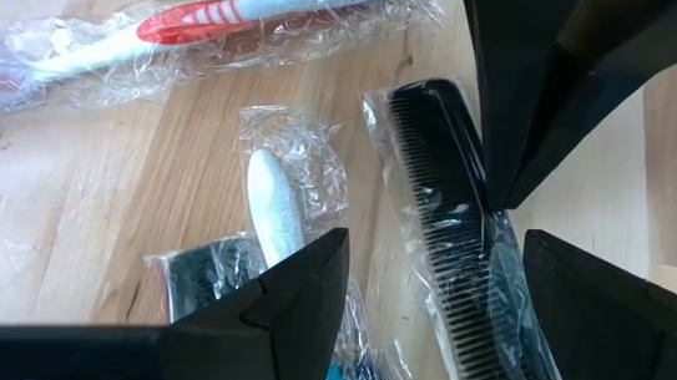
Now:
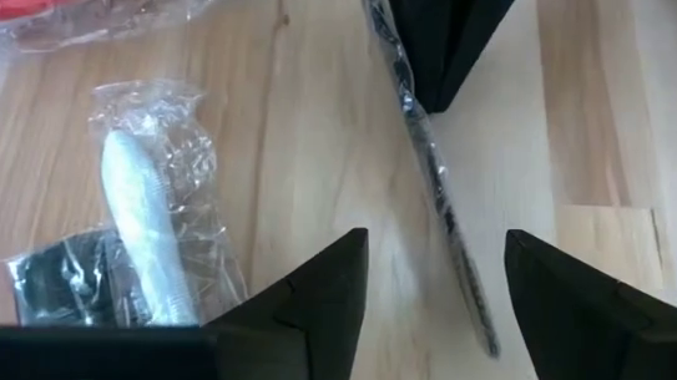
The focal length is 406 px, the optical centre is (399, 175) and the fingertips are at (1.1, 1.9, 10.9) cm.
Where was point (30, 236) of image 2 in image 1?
[179, 237]
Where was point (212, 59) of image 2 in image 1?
[342, 91]
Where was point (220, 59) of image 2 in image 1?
[351, 92]
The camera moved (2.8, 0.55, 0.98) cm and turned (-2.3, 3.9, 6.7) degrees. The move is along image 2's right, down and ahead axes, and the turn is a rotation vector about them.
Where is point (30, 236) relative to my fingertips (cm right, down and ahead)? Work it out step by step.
Match in image 1: (179, 237)
Lens distortion: small
Without the rotation = (179, 237) rotated by (2.3, -3.9, -6.7) degrees = (152, 250)
Parallax in x = 152 - 30 = 122 px
Pixels from centre = 152 - 399 = -247 px
Depth = (focal length * move right - pixels from centre * move ahead) / parallax = (406 * 2.8 - (-247) * 0.98) / 122 = (1136.8 - (-242.06)) / 122 = 1378.86 / 122 = 11.3 cm
Right of the camera = (x - centre x) * depth / focal length = (30 - 399) * 11.3 / 406 = -10.3 cm
Down from the camera = (y - centre y) * depth / focal length = (236 - 175) * 11.3 / 406 = 1.7 cm
Offset = (right, down, depth) - fingertips = (-10.3, 1.7, 11.3) - (1.1, 1.9, 10.9) = (-11.4, -0.2, 0.4) cm
Between the fingers? no
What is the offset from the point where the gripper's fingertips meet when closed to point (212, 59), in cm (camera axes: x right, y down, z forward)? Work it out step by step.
Match in image 1: (342, 91)
Lens distortion: small
Without the rotation = (342, 91) rotated by (2.3, -3.9, -6.7) degrees = (302, 82)
Parallax in x = 302 - 212 = 90 px
Pixels from centre = 302 - 399 = -97 px
Depth = (focal length * move right - pixels from centre * move ahead) / parallax = (406 * 2.8 - (-97) * 0.98) / 90 = (1136.8 - (-95.06)) / 90 = 1231.86 / 90 = 13.7 cm
Right of the camera = (x - centre x) * depth / focal length = (212 - 399) * 13.7 / 406 = -6.3 cm
Down from the camera = (y - centre y) * depth / focal length = (59 - 175) * 13.7 / 406 = -3.9 cm
Offset = (right, down, depth) - fingertips = (-6.3, -3.9, 13.7) - (1.1, 1.9, 10.9) = (-7.4, -5.8, 2.8) cm
Between the fingers? no
